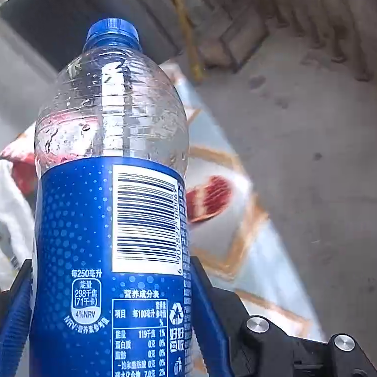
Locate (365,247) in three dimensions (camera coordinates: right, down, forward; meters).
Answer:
(0.413, 0.127, 0.610)

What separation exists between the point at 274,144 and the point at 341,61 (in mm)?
459

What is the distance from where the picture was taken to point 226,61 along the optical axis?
125.5 cm

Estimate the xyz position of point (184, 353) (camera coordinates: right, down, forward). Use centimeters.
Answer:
(0.1, 5.3, 8.9)

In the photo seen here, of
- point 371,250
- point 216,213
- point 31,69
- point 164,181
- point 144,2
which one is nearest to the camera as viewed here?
point 164,181

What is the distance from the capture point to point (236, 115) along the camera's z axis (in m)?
1.08

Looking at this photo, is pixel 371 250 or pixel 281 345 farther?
pixel 371 250

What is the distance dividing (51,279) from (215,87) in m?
1.26

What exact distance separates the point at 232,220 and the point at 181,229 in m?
0.16

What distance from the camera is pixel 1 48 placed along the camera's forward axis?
827 millimetres

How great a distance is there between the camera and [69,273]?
3.16 inches

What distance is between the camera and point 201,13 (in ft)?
5.04

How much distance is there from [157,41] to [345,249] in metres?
0.97

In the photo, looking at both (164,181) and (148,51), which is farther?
(148,51)

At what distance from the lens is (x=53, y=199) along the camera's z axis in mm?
91

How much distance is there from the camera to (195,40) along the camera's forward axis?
4.367 ft

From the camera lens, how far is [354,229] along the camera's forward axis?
64.7 centimetres
